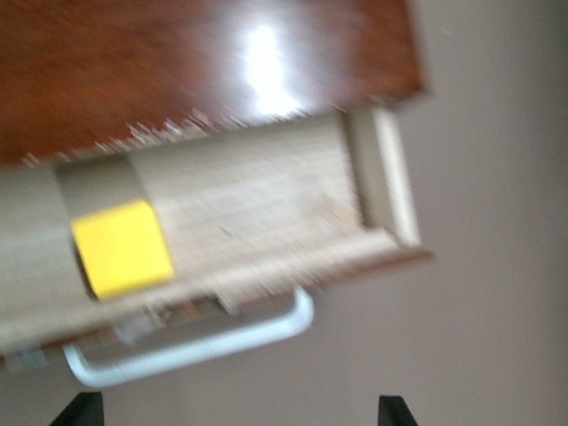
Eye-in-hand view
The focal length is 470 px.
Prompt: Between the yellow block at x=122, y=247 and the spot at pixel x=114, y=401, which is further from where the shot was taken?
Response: the spot at pixel x=114, y=401

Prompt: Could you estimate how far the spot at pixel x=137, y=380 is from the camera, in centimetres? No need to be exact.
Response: roughly 45 centimetres

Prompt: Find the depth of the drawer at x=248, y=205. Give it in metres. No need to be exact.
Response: roughly 0.35 metres

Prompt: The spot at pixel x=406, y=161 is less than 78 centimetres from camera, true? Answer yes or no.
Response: yes

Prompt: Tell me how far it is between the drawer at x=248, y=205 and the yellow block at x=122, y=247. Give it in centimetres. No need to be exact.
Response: roughly 9 centimetres

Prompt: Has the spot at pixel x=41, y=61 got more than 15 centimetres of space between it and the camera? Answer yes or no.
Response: yes

